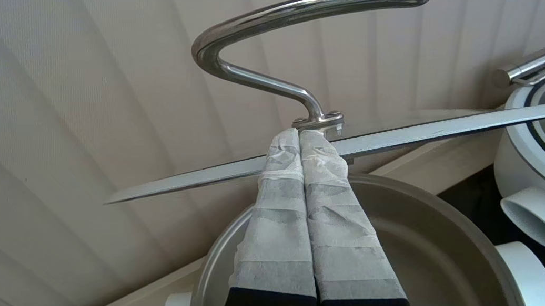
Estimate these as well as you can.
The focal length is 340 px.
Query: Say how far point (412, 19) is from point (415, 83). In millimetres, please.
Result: Roughly 109 millimetres
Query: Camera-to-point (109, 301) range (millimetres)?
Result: Roughly 514 millimetres
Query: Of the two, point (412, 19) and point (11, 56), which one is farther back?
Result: Point (412, 19)
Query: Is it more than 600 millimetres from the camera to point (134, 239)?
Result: No
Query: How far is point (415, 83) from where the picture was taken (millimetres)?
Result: Roughly 530 millimetres
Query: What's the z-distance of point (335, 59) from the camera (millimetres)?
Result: Roughly 440 millimetres
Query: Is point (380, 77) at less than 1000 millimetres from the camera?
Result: Yes
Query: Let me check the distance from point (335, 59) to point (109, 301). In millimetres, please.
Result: Roughly 488 millimetres
